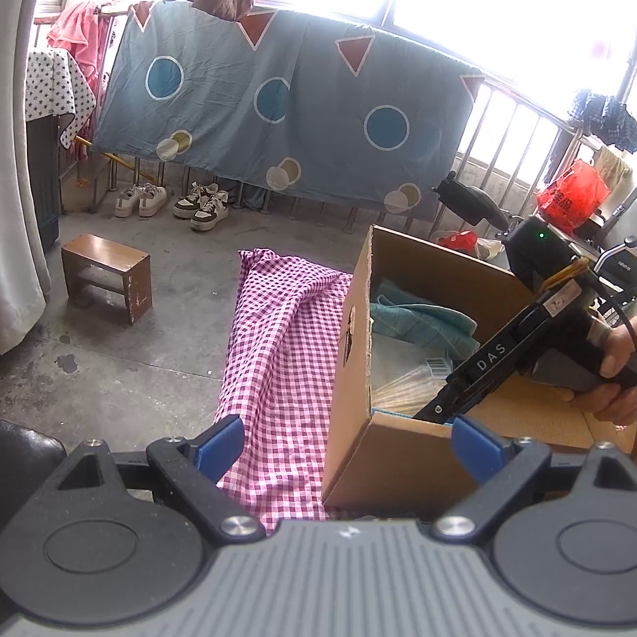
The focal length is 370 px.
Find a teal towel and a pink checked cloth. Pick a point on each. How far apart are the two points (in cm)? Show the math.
Teal towel: pixel (400, 315), depth ≈ 39.3 cm
Pink checked cloth: pixel (278, 381), depth ≈ 35.1 cm
Gap in the image plane ≈ 14.2 cm
Depth gap = 39.3 - 35.1 = 4.2 cm
Straight-line distance = √(gap in the image plane² + depth gap²) = √(14.2² + 4.2²) = 14.8 cm
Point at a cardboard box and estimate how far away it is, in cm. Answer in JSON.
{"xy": [387, 463], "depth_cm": 21.8}
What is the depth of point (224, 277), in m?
1.27
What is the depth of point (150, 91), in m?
1.25
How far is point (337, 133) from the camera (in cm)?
148.5
